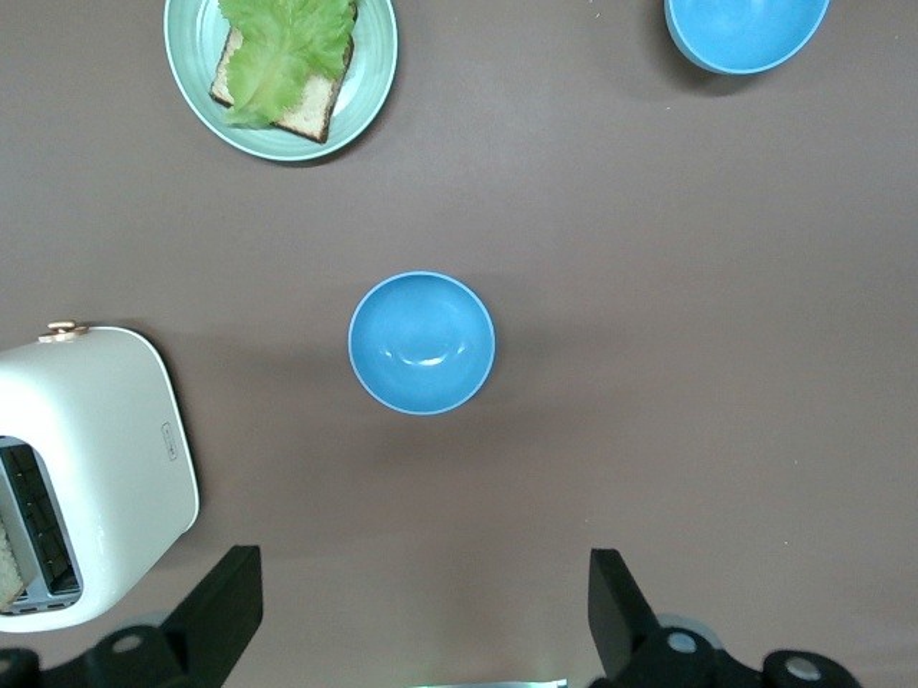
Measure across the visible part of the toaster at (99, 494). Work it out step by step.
Real size ~ 25.3 cm
Edges: (99, 327), (99, 614)
Apparent size = 614 - 327 = 287 px
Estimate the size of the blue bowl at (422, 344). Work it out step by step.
Real size ~ 13.3 cm
Edges: (370, 292), (472, 394)
Apparent size = sqrt((472 - 370)**2 + (394 - 292)**2) = 144 px
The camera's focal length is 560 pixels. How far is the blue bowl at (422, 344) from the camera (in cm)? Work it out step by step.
Distance = focal length * real size / apparent size = 560 * 13.3 / 144 = 51.7 cm
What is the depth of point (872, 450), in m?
0.591
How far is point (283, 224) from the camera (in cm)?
53.0
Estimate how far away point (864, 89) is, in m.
0.508
